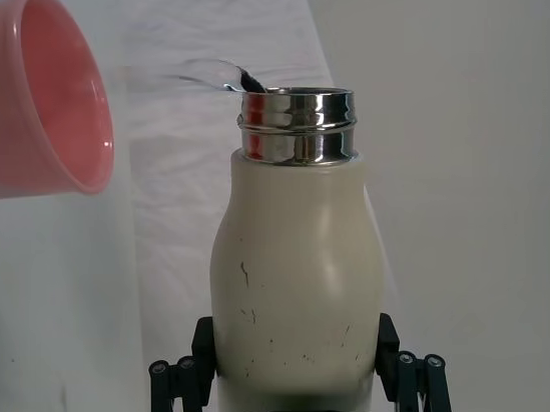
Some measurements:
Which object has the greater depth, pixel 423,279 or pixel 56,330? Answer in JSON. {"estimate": "pixel 423,279"}
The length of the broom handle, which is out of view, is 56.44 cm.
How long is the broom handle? The broom handle is 56.44 cm long.
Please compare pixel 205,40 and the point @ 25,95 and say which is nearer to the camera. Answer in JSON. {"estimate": "point @ 25,95"}
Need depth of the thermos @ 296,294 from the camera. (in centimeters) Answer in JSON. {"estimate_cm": 14.0}
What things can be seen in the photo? Bottle, pink cup, clear plastic-looking item, white cloth, gripper fingers
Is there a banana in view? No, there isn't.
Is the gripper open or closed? The gripper is open, with its fingers spread apart on either side of the bottle.
